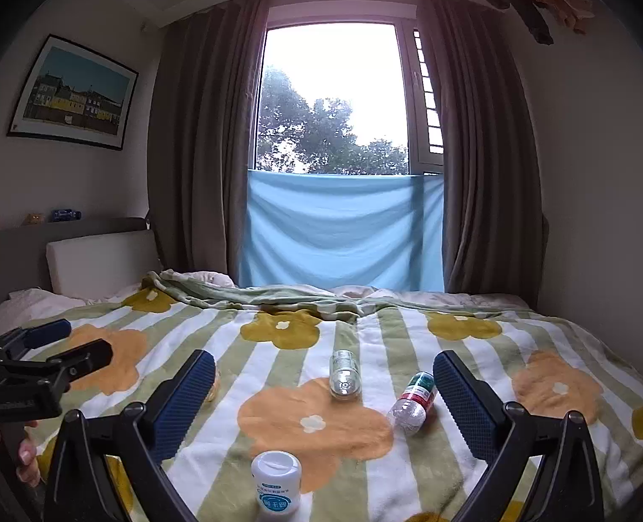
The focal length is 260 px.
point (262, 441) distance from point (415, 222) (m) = 1.213
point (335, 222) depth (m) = 1.286
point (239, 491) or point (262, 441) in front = point (239, 491)
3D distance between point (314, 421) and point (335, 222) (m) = 1.017
